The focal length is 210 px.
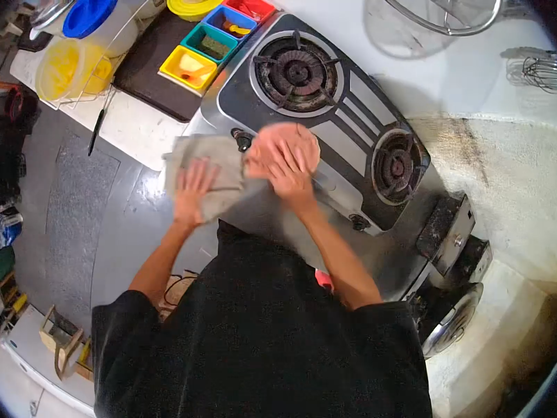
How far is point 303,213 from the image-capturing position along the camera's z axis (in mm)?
485

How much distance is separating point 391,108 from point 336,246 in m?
0.43

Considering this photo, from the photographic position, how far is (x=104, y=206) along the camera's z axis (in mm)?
1112

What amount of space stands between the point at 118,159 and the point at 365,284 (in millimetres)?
1465

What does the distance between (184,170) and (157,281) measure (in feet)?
0.90

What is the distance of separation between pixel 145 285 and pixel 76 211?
1422 mm

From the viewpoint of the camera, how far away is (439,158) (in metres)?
0.64

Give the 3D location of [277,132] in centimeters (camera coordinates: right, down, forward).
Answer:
(-0.2, -17.0, 45.3)

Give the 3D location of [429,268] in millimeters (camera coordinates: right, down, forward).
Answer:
(754, 290, 838)

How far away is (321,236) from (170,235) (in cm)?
35.0

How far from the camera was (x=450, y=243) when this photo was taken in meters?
0.68

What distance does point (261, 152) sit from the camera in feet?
1.52

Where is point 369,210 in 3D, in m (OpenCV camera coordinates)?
(0.268, 0.002, 0.591)

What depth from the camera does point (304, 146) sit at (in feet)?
1.55

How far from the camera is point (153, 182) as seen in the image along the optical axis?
119.2 centimetres

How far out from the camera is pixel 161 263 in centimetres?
41.3

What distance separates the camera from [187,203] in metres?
0.50
